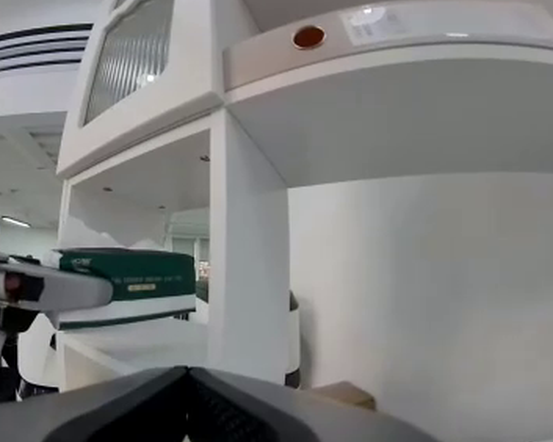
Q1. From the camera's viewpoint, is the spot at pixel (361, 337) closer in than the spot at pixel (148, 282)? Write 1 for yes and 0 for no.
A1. 0

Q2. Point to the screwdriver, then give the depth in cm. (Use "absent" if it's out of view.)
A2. absent

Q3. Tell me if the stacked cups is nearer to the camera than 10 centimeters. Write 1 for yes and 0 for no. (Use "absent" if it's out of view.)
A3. absent

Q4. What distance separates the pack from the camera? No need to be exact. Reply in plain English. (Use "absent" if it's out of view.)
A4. The z-distance from the camera to the pack is 18 centimeters.

